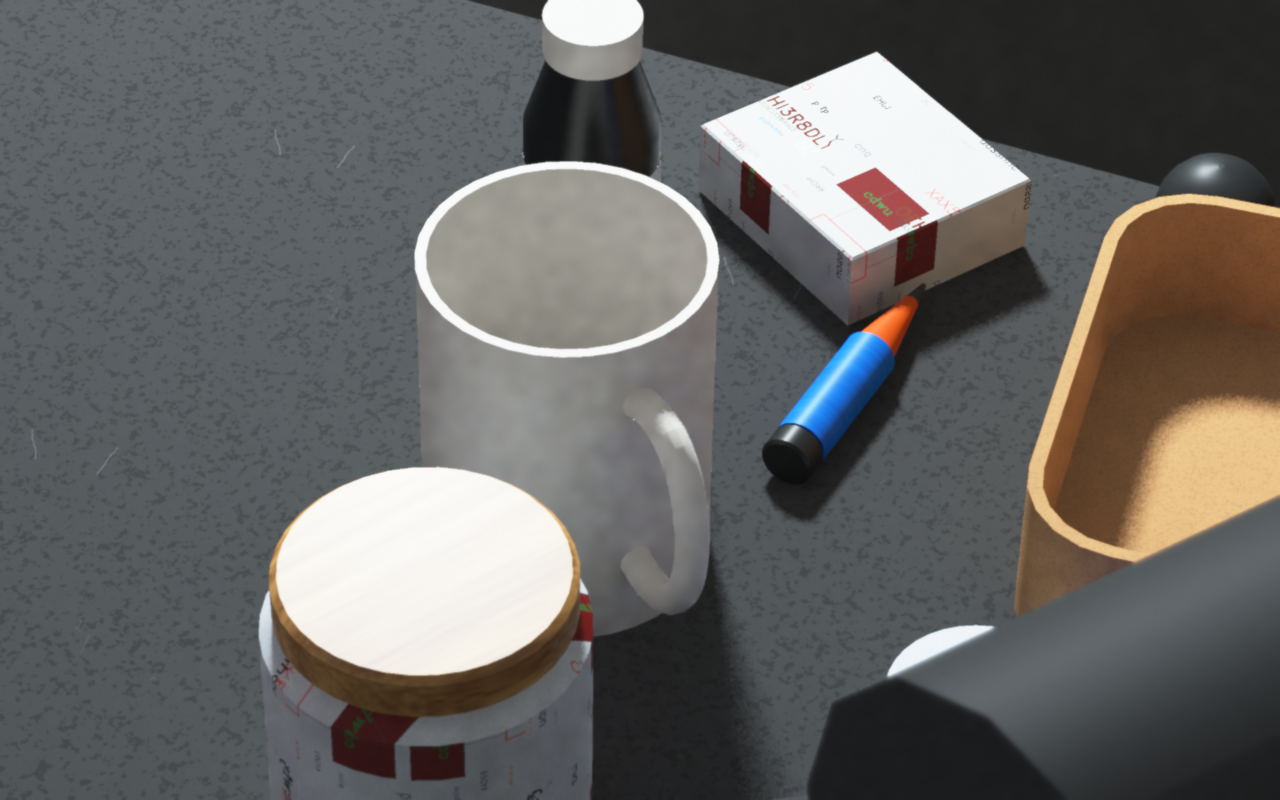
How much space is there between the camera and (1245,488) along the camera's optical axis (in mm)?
1199

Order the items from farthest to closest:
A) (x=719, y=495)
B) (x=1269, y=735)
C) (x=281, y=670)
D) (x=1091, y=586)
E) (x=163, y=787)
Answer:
1. (x=719, y=495)
2. (x=163, y=787)
3. (x=281, y=670)
4. (x=1091, y=586)
5. (x=1269, y=735)

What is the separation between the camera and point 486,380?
1090 millimetres

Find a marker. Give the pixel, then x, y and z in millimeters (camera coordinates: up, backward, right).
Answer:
(838, 395), at (1, -1208, 61)

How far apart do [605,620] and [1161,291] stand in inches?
8.99

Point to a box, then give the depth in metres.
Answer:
(863, 187), 1.265 metres

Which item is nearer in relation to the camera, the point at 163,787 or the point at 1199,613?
the point at 1199,613

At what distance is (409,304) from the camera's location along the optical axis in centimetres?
126.2

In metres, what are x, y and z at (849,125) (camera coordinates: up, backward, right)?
(0.091, -1.289, 0.069)

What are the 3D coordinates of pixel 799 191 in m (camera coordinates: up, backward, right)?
(0.068, -1.263, 0.052)

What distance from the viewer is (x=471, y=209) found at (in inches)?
44.64

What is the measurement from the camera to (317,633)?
3.211 ft

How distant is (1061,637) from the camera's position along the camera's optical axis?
0.495 meters

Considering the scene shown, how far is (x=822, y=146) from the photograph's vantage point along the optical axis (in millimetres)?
1280

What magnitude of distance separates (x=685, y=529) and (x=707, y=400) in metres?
0.056

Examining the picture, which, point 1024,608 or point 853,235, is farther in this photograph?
point 853,235

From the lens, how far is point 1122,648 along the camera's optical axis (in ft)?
1.600

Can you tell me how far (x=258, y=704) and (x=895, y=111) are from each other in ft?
1.034

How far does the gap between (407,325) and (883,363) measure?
0.508 ft
